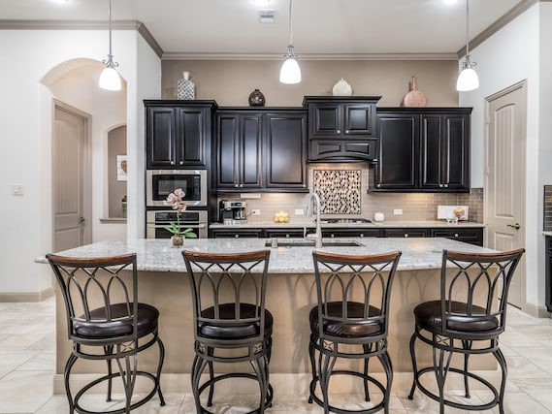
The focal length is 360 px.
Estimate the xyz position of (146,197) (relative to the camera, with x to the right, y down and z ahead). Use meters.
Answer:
(-1.59, -0.12, 4.49)

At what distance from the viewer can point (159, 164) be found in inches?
178

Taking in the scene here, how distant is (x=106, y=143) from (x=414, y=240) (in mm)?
4893

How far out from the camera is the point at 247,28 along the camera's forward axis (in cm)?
445

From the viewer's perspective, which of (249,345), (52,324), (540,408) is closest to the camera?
(249,345)

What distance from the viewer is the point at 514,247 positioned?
13.6 ft

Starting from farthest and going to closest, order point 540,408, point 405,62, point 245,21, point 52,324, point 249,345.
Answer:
point 405,62
point 245,21
point 52,324
point 540,408
point 249,345

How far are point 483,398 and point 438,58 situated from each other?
181 inches

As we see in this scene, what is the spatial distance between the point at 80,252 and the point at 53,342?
1.33 m

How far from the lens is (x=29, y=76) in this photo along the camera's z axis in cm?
430

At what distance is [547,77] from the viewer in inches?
147

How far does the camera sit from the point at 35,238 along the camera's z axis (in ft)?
14.1

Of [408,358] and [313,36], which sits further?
[313,36]

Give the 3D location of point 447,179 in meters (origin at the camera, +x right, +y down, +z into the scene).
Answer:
(2.35, -0.37, 4.95)

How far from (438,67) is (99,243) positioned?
5.04m

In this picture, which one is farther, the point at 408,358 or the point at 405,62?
the point at 405,62

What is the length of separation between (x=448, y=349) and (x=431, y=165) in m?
3.42

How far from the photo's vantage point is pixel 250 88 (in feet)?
17.2

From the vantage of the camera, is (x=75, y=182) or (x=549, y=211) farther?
(x=75, y=182)

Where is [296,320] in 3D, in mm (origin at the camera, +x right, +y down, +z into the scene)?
(134, 746, 2384)

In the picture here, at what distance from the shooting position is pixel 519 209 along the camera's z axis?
402 cm

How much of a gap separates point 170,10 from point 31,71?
183cm

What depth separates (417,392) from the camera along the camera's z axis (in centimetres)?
240
